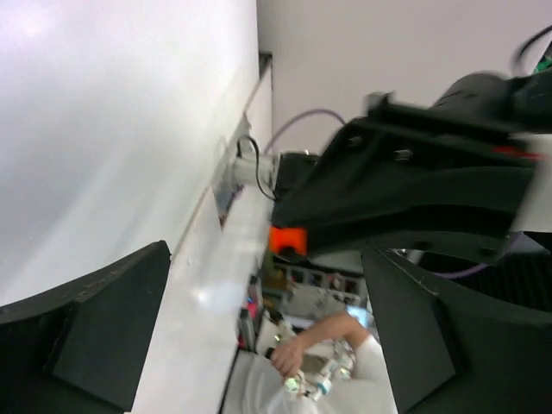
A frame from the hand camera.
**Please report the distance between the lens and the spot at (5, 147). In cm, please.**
19.8cm

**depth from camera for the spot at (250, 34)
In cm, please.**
62.8cm

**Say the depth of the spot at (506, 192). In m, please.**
0.157m

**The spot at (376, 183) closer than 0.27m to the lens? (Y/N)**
Y

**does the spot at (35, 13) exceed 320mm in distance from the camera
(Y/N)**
N

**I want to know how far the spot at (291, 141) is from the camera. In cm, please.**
94.8cm

